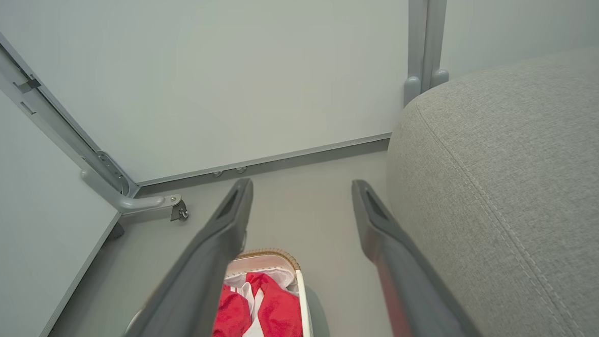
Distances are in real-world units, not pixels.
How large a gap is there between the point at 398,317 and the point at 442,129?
12.26 inches

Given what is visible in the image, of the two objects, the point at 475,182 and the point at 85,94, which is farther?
the point at 85,94

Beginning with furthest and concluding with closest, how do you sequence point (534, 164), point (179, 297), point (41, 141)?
point (41, 141), point (534, 164), point (179, 297)

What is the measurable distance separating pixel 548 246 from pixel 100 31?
84.1 centimetres

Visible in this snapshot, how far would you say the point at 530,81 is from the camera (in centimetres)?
30.4

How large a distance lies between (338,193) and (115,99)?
2.219 ft

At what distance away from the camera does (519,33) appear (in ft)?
1.850

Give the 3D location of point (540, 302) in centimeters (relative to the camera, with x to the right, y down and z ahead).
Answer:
(17.4, 9.7, 17.6)

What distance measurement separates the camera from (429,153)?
1.050ft

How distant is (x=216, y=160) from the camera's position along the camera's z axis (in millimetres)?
809

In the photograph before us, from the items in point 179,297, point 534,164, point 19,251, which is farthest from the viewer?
point 19,251

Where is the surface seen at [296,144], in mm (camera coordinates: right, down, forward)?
(-8, -75, 768)

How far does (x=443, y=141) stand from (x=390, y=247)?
0.927 ft

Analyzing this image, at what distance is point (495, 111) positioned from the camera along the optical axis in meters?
0.289

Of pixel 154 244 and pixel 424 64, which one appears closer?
pixel 424 64

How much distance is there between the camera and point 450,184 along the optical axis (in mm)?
278

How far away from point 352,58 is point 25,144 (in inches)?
31.91

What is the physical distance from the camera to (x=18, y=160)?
0.527 m

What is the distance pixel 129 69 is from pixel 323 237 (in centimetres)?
65.0

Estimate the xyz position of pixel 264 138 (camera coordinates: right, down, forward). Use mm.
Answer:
(-105, -90, 752)

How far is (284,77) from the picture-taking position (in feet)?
2.066

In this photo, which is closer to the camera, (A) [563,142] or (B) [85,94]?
(A) [563,142]

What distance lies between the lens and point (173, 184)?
952mm
